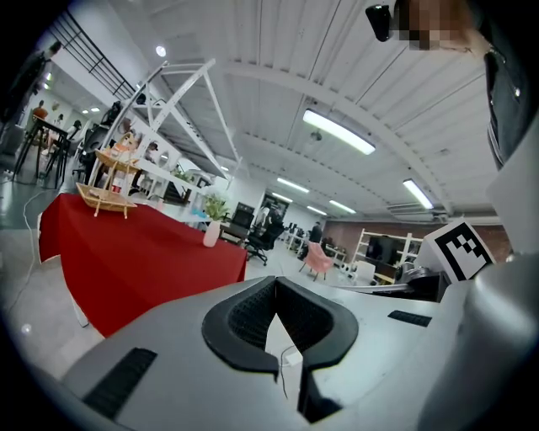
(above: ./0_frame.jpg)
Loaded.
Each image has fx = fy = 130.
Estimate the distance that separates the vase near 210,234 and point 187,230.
approx 0.22 meters
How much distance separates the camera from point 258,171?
I'd say 5.03 meters.
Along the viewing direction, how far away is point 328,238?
5.55 meters, roughly.
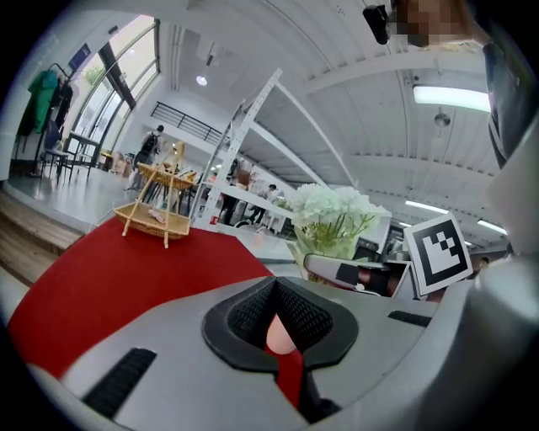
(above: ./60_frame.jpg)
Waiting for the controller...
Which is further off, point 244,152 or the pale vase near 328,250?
That's point 244,152.
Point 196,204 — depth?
1.11 meters, roughly.
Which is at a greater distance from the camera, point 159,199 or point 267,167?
Point 159,199, by depth.
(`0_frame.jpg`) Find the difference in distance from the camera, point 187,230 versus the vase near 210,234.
0.10 meters farther.
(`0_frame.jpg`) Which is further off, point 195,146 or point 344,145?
I'd go with point 344,145.
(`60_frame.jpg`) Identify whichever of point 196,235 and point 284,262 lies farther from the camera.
Point 284,262.
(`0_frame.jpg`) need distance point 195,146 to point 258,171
That's roughly 3.94 meters.
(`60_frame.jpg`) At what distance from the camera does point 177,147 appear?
Estimated at 0.33 meters.
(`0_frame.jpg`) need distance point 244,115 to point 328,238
Around 5.55 meters, point to point.
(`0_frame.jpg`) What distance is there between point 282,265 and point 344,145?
It comes to 3.06 meters.
